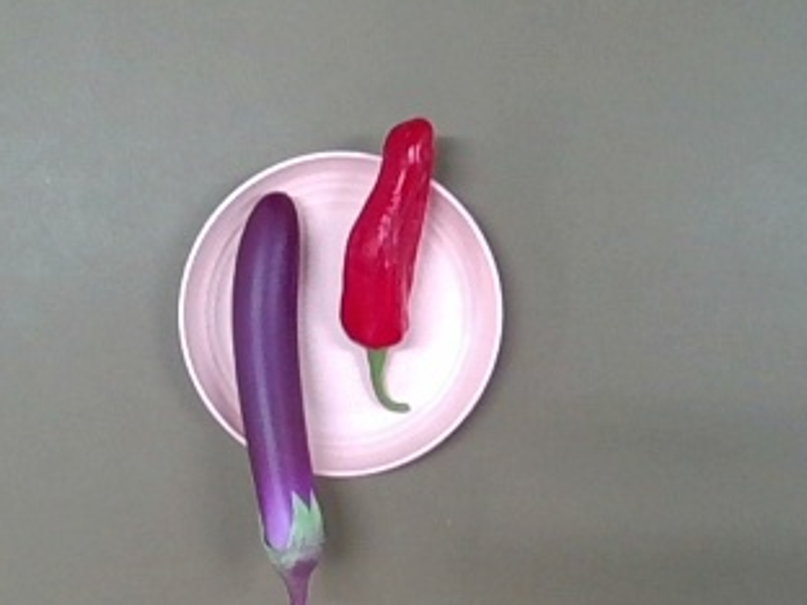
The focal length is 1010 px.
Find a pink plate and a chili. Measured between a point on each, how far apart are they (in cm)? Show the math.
Pink plate: at (459, 334), depth ≈ 62.5 cm
Chili: at (386, 257), depth ≈ 58.2 cm
Gap across the image ≈ 6.3 cm
Depth gap = 62.5 − 58.2 = 4.3 cm
Total distance = √(gap across the image² + depth gap²) = √(6.3² + 4.3²) = 7.6 cm
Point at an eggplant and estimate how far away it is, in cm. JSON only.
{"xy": [272, 381], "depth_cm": 59.5}
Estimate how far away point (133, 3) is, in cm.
62.4
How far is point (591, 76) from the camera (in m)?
0.613
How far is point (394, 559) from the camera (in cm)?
65.9
